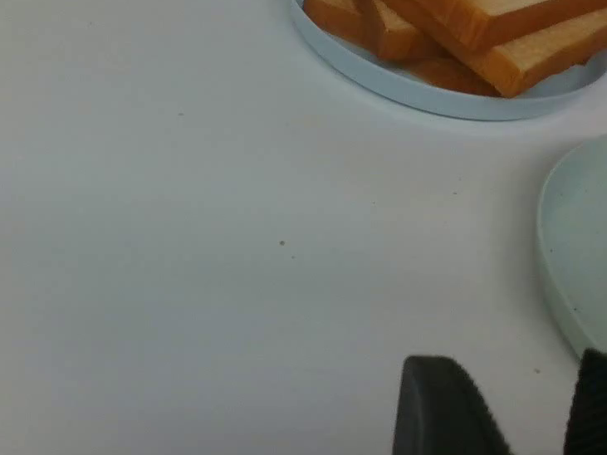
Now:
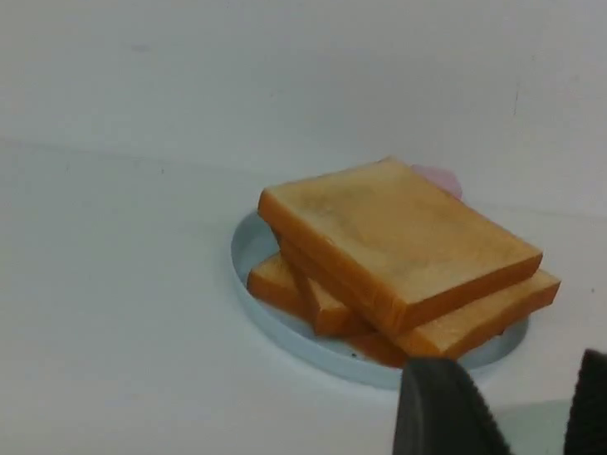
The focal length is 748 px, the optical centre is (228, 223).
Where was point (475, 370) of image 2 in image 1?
[550, 101]
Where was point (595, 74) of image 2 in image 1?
out of view
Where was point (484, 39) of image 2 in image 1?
out of view
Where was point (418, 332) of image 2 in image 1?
[497, 51]
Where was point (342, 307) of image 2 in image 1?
[410, 28]
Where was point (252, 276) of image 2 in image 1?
out of view
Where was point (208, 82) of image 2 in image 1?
out of view
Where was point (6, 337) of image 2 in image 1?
[45, 56]
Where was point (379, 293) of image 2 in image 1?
[457, 6]
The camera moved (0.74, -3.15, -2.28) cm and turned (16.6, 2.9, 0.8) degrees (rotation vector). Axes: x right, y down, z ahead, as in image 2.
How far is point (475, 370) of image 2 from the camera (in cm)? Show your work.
Match in image 1: (550, 101)
Lens distortion: small
With the camera's turn undone = (550, 101) rotated by (-16.6, -2.9, -0.8) degrees = (504, 315)
Disparity in y = 315 − 370 = -55 px
Pixels from centre = 315 − 223 = 92 px
Depth = (focal length × move down − pixels from centre × move ahead) ÷ disparity = (748 × (-3.15) − 92 × (-2.28)) ÷ (-55) = (-2356.2 − (-209.76)) ÷ (-55) = -2146.44 ÷ (-55) = 39.0 cm
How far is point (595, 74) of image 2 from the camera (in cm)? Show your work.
Match in image 1: out of view, so can't triangulate
Depth by eye ≈ 55.5 cm
